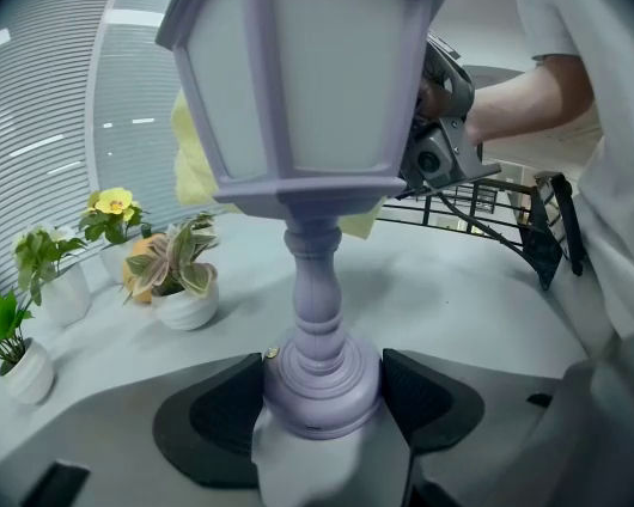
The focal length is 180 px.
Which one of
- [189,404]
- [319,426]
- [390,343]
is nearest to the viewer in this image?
[189,404]

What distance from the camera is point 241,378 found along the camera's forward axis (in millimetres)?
60

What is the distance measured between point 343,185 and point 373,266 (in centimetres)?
21.1

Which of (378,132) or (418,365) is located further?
(418,365)

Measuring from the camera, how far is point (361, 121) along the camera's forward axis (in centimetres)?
3.5

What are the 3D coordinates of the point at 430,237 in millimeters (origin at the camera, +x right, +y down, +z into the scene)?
(238, -36, 342)

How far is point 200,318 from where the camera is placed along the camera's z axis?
0.132 metres

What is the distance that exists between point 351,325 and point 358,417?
0.080 meters

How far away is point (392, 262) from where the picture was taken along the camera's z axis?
0.798ft

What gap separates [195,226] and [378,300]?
1.165ft

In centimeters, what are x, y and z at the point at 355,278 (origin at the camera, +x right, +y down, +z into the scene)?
(4.6, 2.9, 21.0)

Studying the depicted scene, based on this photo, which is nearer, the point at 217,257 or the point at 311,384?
the point at 311,384

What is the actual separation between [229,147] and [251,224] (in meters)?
0.523

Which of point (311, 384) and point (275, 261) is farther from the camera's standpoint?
point (275, 261)

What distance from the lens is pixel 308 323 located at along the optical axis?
64 mm

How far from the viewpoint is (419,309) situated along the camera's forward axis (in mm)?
149

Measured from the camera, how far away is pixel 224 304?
17.6cm

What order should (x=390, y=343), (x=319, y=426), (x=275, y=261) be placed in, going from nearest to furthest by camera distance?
(x=319, y=426), (x=390, y=343), (x=275, y=261)

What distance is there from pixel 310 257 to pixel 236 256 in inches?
11.03

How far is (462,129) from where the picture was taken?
3.80 inches

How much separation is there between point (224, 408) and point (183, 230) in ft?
0.471

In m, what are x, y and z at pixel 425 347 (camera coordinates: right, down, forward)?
(0.079, 0.069, 0.110)

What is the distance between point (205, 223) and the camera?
0.338 metres
